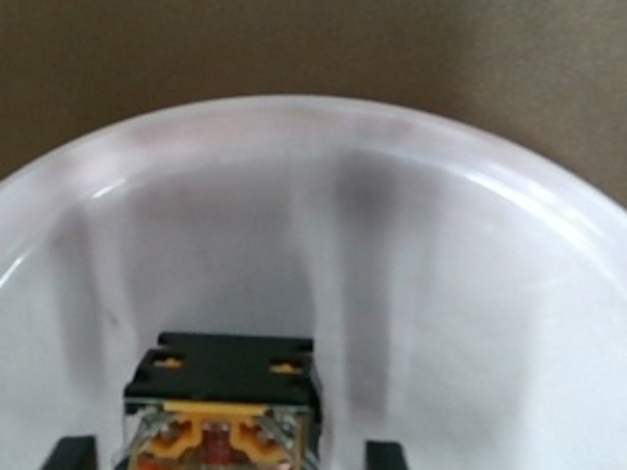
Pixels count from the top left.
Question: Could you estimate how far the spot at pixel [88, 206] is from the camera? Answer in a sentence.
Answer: I'd estimate 150 mm.

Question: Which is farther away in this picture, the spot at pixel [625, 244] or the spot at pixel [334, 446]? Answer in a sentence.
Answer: I'd go with the spot at pixel [334, 446].

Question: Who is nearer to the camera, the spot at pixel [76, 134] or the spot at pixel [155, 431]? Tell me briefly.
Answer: The spot at pixel [155, 431], by the look of it.

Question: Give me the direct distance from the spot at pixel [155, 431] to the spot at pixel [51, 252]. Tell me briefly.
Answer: Somewhere around 44 mm.

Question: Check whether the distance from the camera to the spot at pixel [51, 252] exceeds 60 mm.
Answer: Yes.

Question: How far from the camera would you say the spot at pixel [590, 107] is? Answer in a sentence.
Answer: Its depth is about 151 mm.

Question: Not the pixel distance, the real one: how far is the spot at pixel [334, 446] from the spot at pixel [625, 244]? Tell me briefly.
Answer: About 70 mm.

